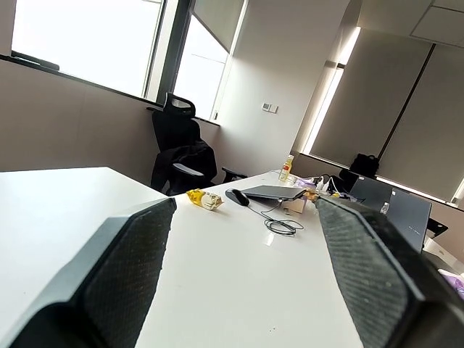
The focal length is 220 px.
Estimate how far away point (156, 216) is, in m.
0.083
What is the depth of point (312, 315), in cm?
36.4
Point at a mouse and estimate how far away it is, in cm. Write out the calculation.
Position in the image: (237, 196)
Edge pixels: (227, 190), (248, 204)
Size in pixels = sqrt((248 - 227)^2 + (204 - 190)^2) = 25 px
Actual size: about 9.1 cm
Depth = focal length * actual size / size in pixels = 220 * 9.1 / 25 = 80.1 cm
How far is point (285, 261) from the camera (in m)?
0.504
